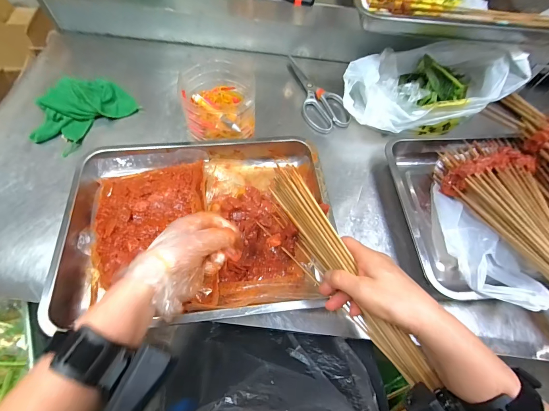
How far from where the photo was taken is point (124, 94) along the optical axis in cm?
56.8

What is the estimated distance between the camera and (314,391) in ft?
1.031

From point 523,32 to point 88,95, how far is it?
0.804 metres

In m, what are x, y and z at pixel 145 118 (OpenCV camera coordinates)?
(-0.266, -0.181, 0.565)

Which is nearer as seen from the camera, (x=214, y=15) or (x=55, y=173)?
(x=55, y=173)

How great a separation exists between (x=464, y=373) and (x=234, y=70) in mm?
711

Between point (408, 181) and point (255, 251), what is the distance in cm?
32.7

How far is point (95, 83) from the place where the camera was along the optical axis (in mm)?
546

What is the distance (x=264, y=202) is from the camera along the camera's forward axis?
0.459 meters

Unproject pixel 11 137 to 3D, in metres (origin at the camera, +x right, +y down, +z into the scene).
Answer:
(-0.493, -0.129, 0.514)

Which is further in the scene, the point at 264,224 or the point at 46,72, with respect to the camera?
the point at 46,72

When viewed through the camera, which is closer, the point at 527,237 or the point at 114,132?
the point at 527,237

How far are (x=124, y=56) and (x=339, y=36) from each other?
517 millimetres

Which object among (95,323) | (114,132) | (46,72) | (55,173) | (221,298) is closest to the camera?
(95,323)

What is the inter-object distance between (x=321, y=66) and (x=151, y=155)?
463mm

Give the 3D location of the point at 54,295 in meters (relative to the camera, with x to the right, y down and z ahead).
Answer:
(-0.277, 0.114, 0.345)

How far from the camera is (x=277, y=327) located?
1.277ft

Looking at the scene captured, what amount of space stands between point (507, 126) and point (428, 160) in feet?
0.718

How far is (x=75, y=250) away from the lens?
0.391 m

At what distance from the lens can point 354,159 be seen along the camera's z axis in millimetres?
607

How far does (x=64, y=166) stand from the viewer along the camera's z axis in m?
0.494

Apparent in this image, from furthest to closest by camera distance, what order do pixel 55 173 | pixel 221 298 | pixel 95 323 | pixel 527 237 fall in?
pixel 55 173 > pixel 527 237 > pixel 221 298 > pixel 95 323

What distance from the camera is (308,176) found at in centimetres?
48.2
